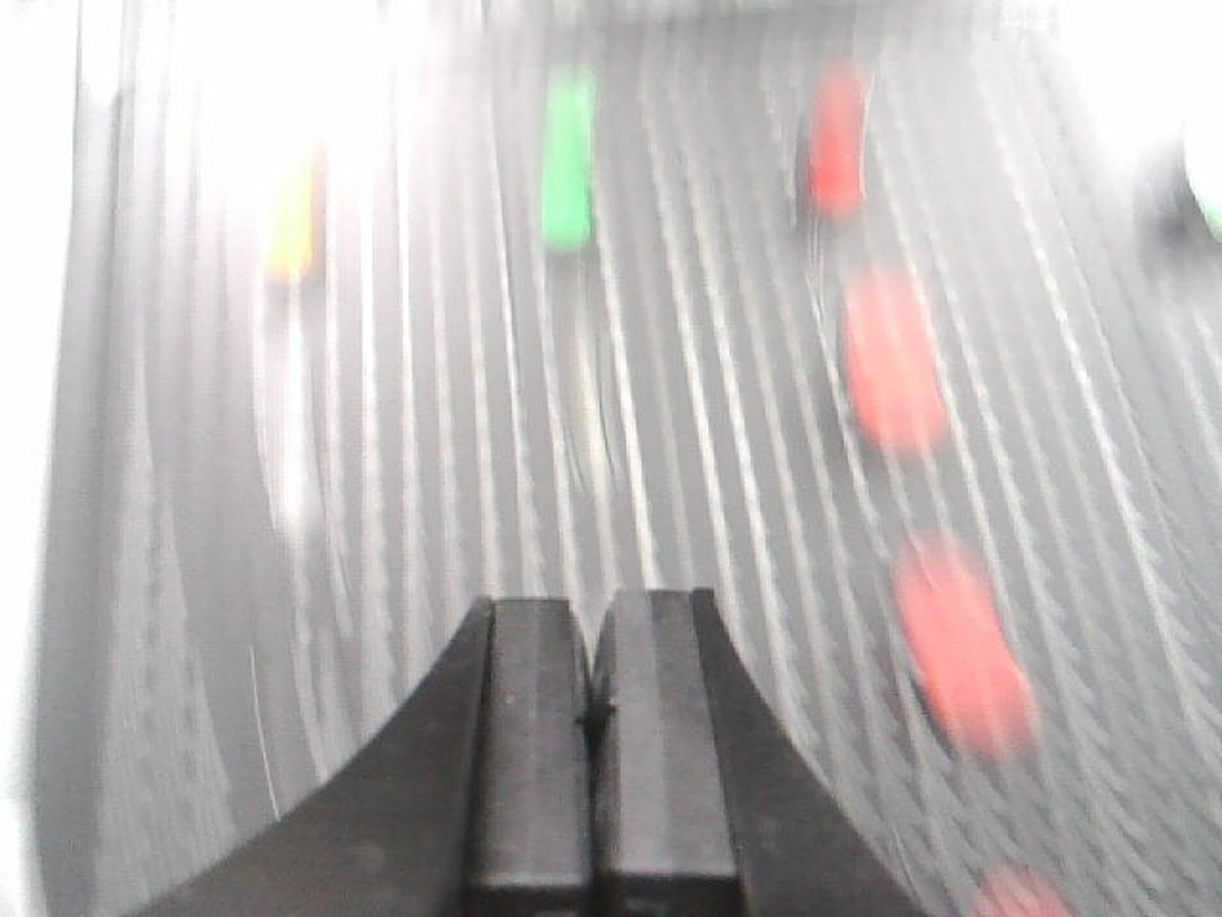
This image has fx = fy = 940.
Please work out how wide the red button @ (x=888, y=339) is. (Unit: cm) Roughly is fine.
I'd put it at 4 cm.
What's the z-distance of the red button @ (x=888, y=339) from the camera, in cm? Roughly is fine.
I'd estimate 42 cm.
